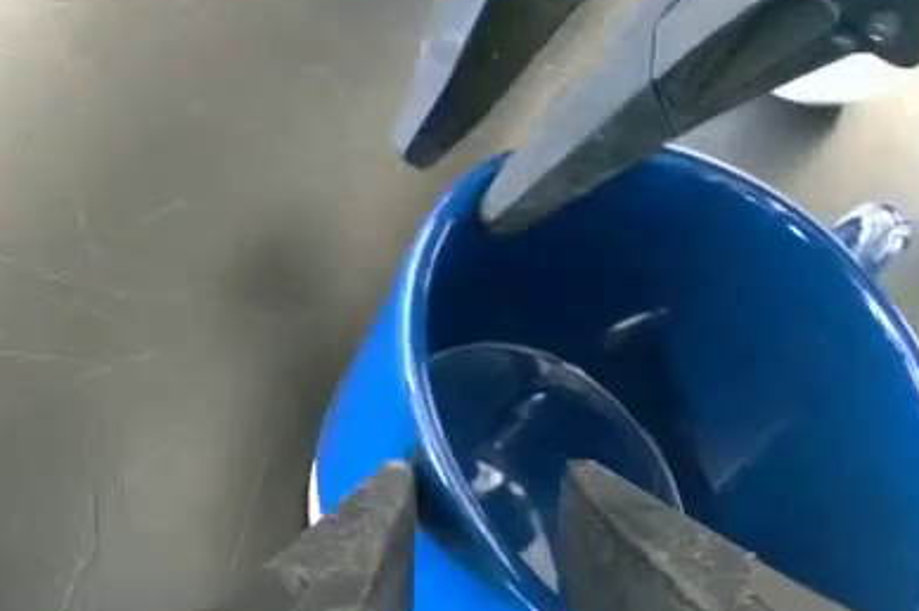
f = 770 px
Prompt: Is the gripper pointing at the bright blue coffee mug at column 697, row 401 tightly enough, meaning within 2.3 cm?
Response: no

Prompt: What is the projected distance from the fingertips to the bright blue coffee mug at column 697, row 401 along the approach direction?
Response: Around 56 mm to go.

